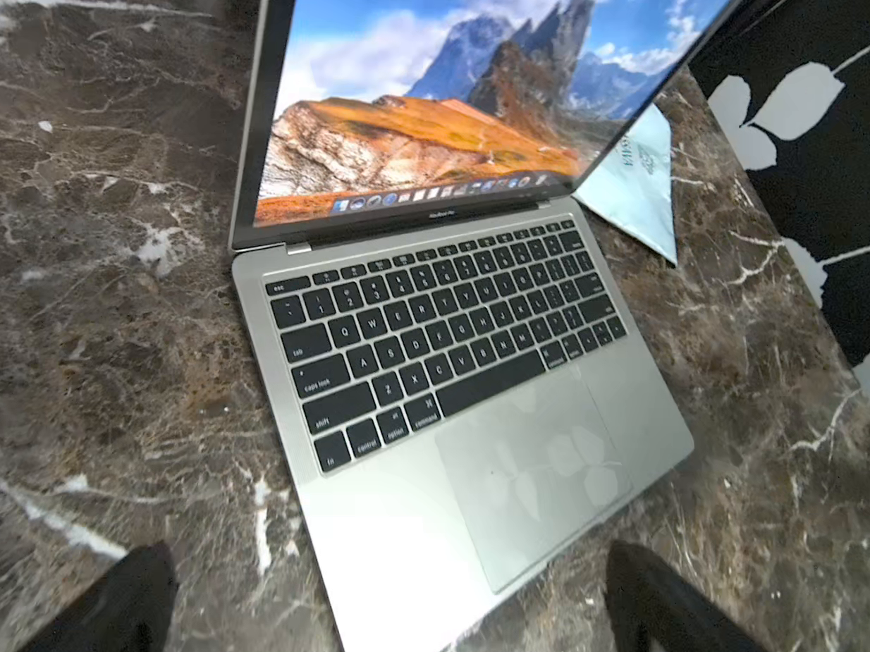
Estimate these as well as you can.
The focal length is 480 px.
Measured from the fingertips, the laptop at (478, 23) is 20 centimetres away.
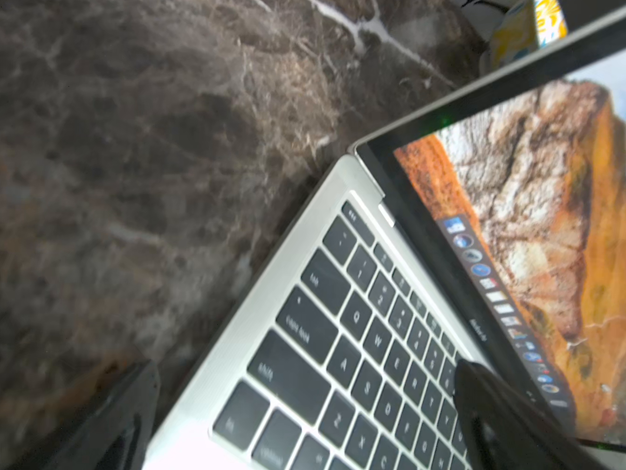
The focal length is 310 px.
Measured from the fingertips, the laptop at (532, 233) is 13 centimetres away.
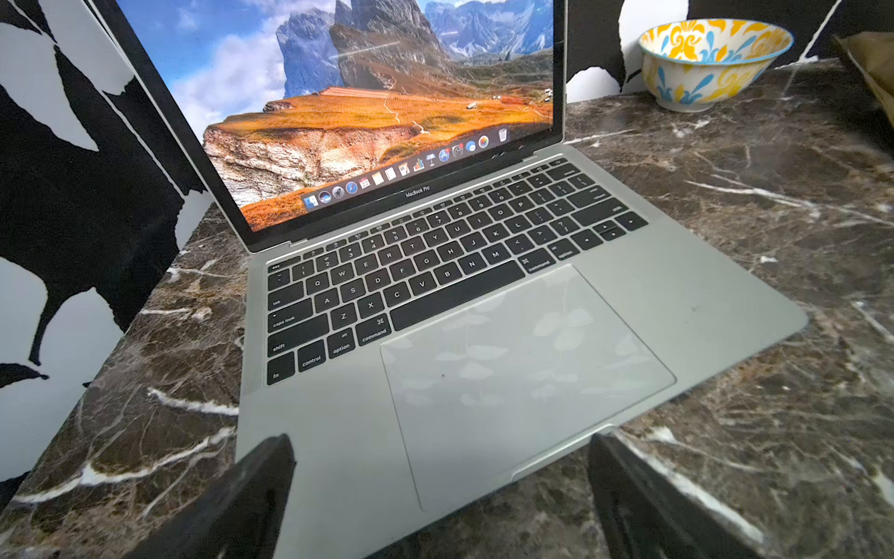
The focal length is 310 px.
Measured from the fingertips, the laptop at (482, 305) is 12 centimetres away.
